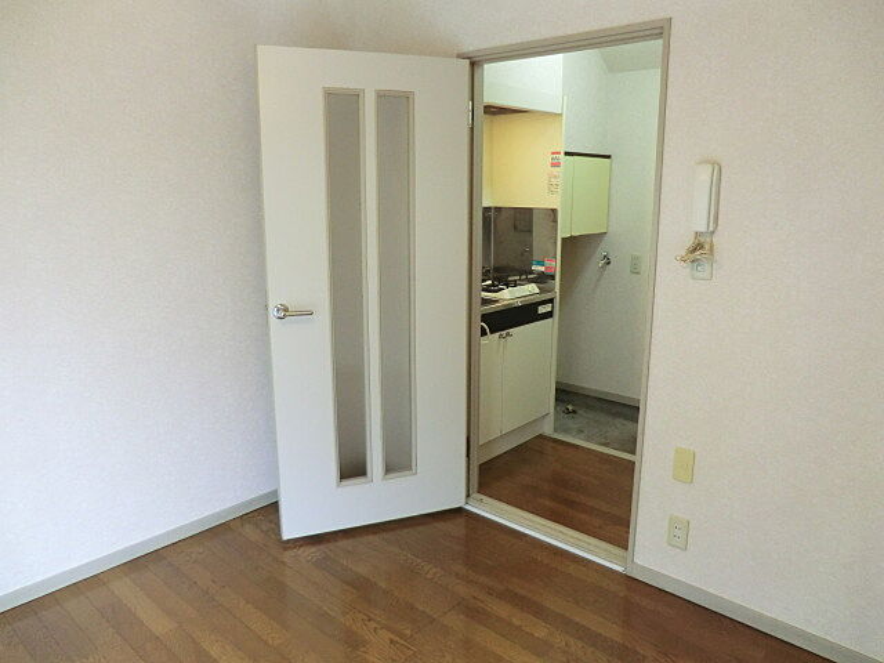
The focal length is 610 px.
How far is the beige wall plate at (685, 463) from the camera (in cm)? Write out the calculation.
Opposite edges: (685, 447), (682, 483)
True size ~ 12.9 cm
Size in the image = sqrt((685 - 682)**2 + (483 - 447)**2) = 36 px
Depth = focal length * true size / size in the image = 610 * 12.9 / 36 = 218.6 cm
